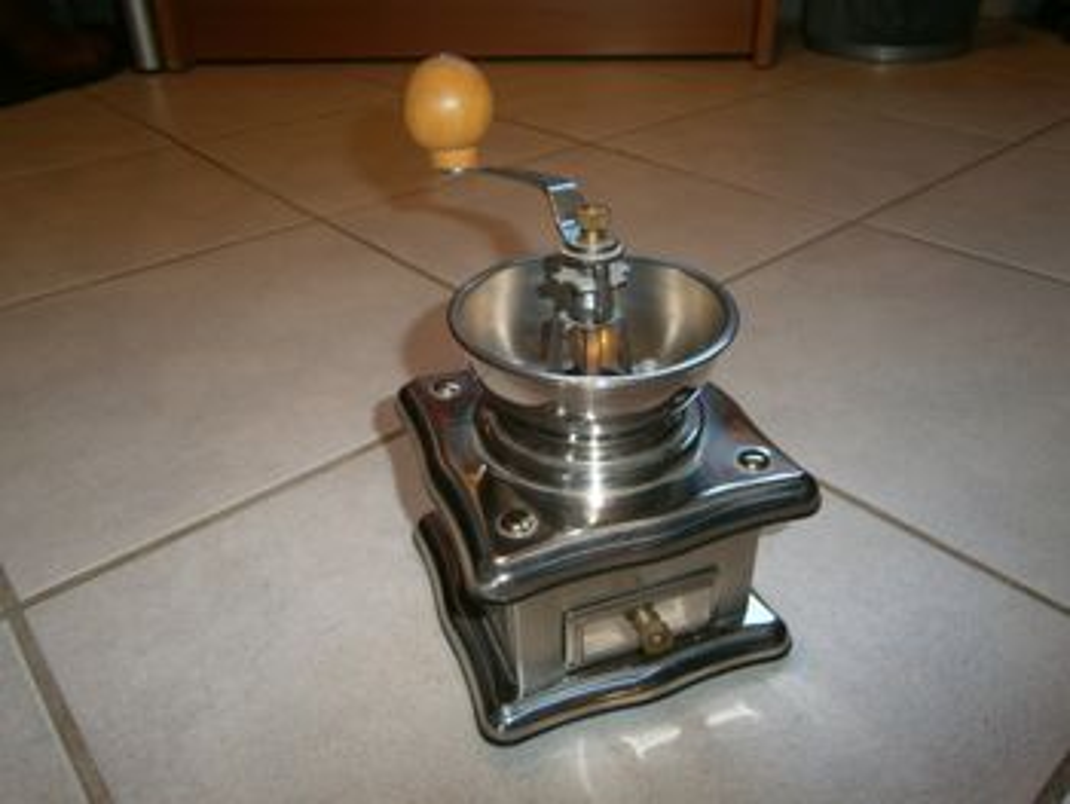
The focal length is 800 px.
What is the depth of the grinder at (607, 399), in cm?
29.0
